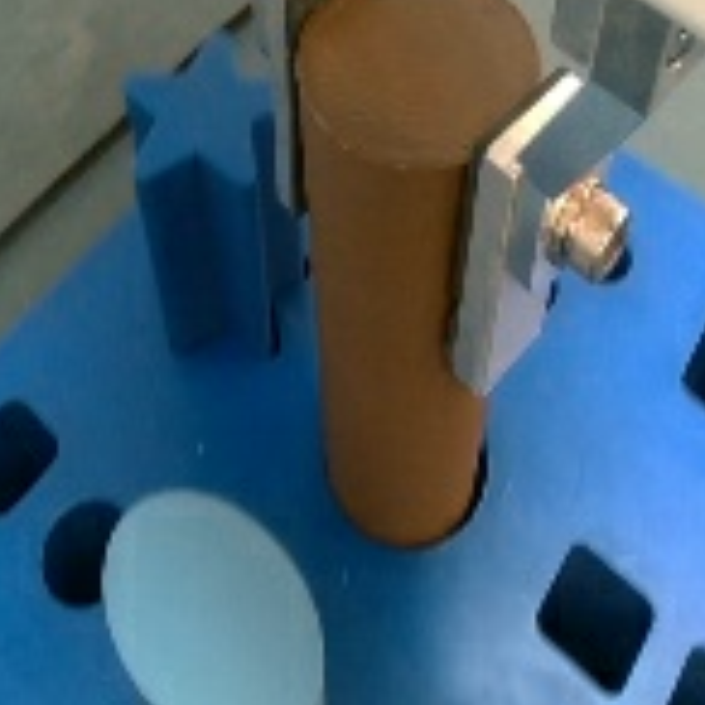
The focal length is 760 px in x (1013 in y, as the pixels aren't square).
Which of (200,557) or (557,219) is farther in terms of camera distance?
(200,557)

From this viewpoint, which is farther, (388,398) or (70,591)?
(70,591)

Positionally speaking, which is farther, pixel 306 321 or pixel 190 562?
pixel 306 321

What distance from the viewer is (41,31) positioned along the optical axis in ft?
1.003

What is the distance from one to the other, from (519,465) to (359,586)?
0.163 ft

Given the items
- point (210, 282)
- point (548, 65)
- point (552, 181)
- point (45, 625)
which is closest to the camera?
point (552, 181)

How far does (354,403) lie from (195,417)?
66 millimetres

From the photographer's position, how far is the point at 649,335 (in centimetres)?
22.0

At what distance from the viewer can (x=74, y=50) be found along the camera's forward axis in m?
0.314

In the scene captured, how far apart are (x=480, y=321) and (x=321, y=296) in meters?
0.034

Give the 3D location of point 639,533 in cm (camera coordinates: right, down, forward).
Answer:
(7.3, 3.5, 19.1)

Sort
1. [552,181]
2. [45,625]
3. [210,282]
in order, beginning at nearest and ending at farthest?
[552,181] < [45,625] < [210,282]

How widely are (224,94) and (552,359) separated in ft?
0.344

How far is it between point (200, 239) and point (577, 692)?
0.405 ft

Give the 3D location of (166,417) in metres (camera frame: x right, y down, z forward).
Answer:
(-0.050, 0.013, 0.205)

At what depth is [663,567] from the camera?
0.612 ft

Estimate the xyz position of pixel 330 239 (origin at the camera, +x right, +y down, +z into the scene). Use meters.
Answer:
(-0.004, -0.014, 0.131)

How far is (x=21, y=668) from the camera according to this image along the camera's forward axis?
0.172 metres

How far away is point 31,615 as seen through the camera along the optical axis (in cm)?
17.8

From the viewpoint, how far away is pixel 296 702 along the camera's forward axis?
0.397ft

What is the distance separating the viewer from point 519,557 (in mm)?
187

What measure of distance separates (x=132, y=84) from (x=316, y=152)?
0.087 meters

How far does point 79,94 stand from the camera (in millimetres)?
315
